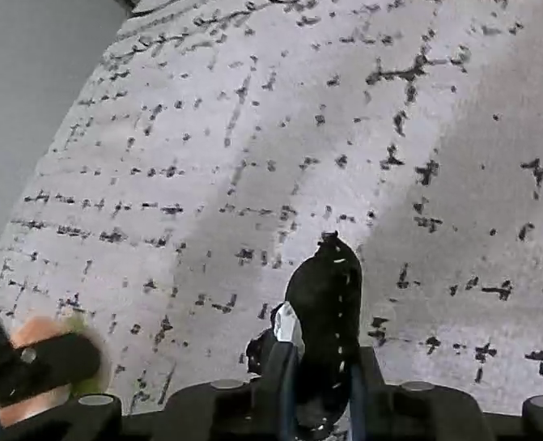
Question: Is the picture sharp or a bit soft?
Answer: A bit soft and grainy

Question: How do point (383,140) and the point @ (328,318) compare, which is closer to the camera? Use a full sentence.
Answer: Looking at point (383,140) and the point @ (328,318), the camera sits closer to the point @ (328,318).

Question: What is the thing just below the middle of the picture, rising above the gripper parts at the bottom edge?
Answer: It is a shiny black object with a pointed top and a small whitish patch on its left side.

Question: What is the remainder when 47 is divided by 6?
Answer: 5

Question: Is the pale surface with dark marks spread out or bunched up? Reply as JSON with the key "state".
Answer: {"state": "spread out"}

